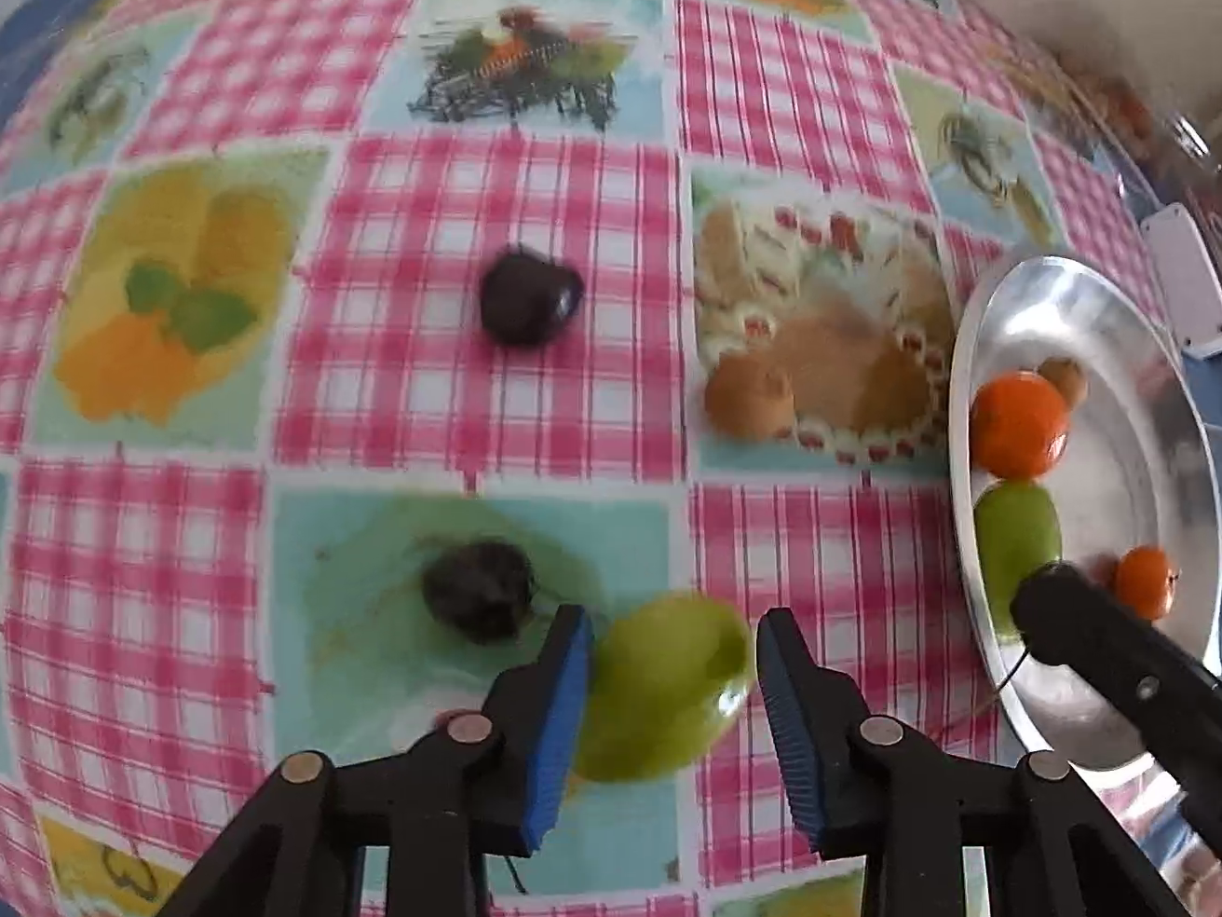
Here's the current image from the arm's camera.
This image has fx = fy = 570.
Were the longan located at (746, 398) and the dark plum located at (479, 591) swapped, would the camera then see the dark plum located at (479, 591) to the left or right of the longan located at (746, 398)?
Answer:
right
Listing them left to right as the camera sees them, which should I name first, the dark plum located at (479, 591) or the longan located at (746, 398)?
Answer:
the dark plum
